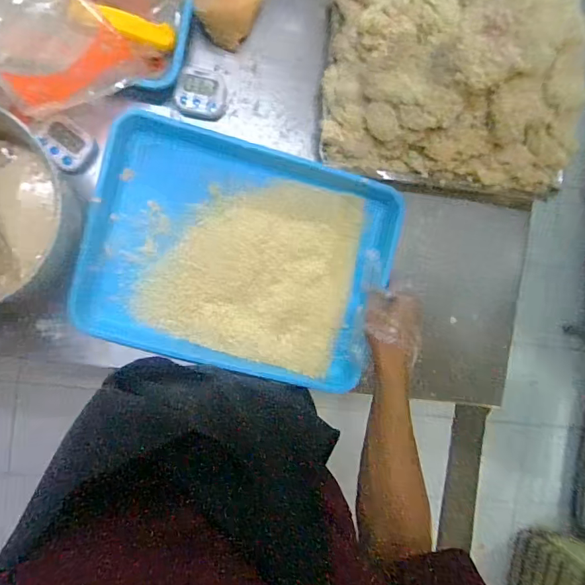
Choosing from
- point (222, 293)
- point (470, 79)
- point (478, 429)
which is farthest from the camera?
point (478, 429)

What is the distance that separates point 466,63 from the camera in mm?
511

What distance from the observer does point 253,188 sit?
0.618m

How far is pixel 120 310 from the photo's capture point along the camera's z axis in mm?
598

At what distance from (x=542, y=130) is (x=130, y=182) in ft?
1.846

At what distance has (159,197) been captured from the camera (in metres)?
0.611

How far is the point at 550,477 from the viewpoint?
5.140ft

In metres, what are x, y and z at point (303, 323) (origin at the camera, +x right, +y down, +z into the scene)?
(0.015, 0.047, 0.633)

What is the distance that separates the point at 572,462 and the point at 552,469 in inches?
2.74

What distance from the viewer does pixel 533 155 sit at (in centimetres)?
62.5

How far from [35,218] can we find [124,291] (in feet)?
0.524

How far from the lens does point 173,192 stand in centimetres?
61.4

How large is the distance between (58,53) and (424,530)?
1713 mm

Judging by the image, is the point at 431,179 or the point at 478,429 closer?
the point at 431,179

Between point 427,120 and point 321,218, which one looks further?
point 321,218

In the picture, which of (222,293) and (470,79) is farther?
(222,293)

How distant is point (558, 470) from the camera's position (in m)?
1.555

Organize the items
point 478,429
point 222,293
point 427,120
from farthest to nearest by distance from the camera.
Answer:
point 478,429 → point 222,293 → point 427,120

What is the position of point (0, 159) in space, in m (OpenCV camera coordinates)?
(-0.380, -0.172, 0.562)

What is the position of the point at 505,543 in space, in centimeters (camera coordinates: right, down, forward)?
(78.9, 93.4, 157.8)

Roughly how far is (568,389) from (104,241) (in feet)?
5.369

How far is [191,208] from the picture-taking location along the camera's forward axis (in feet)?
2.031

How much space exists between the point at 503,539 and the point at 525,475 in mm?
250
